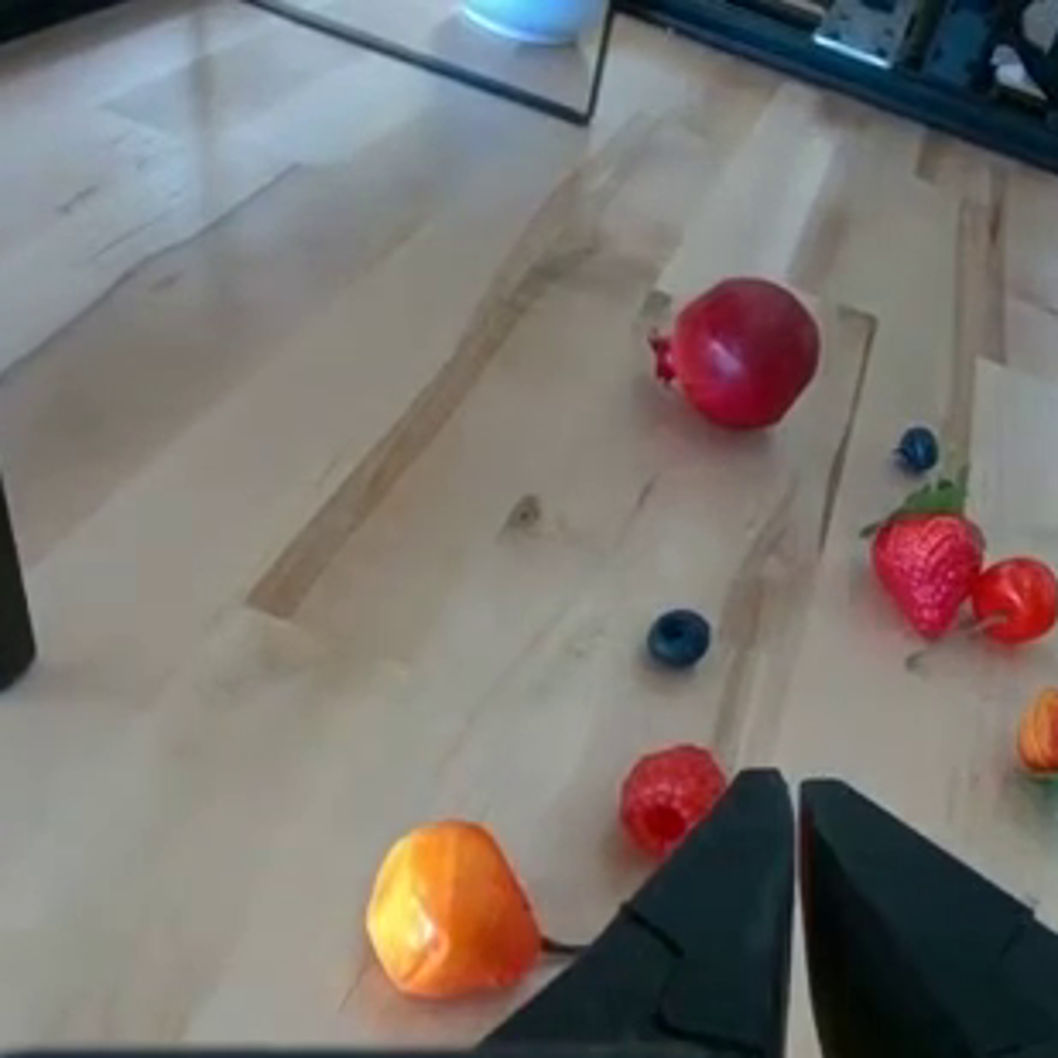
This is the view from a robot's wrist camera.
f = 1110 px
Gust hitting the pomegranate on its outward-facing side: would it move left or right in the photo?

left

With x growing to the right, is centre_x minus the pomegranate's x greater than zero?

no

